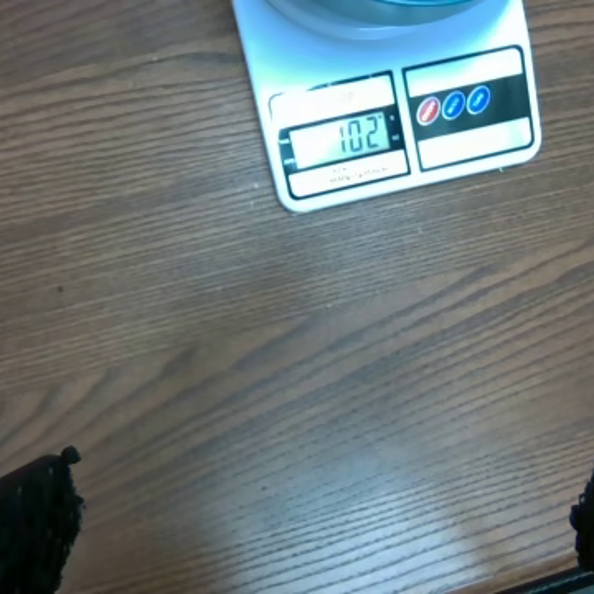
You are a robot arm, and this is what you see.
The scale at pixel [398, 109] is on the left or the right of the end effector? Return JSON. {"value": "right"}
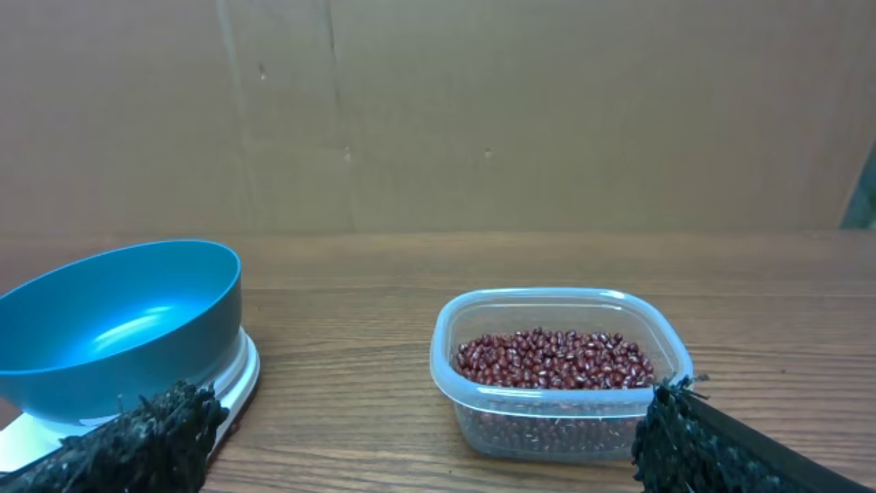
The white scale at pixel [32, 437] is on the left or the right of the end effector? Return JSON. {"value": "left"}
